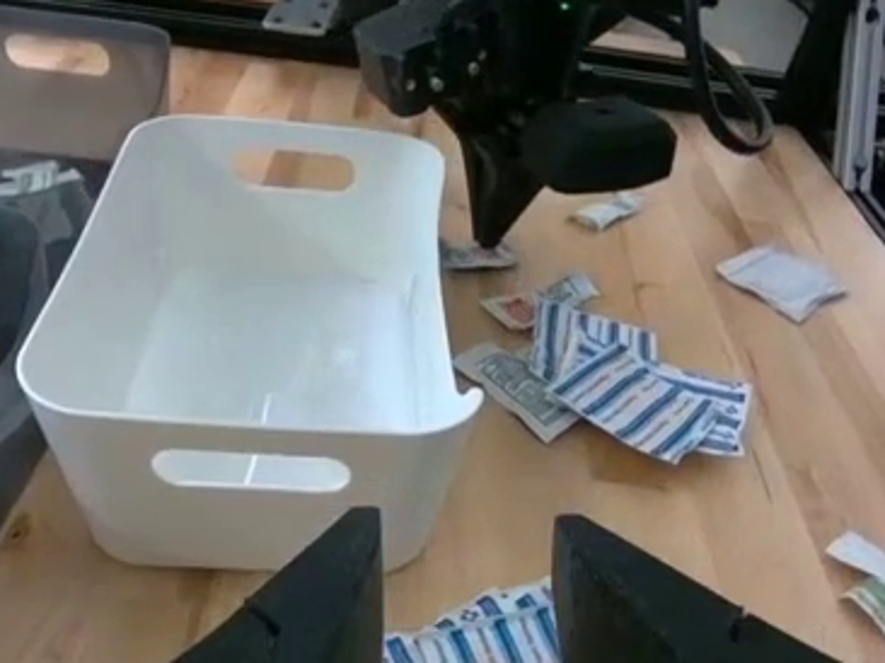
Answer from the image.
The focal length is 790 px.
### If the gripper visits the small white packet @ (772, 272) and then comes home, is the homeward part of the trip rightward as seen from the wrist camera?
no

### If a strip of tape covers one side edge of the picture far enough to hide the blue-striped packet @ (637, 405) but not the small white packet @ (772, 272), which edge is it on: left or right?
left

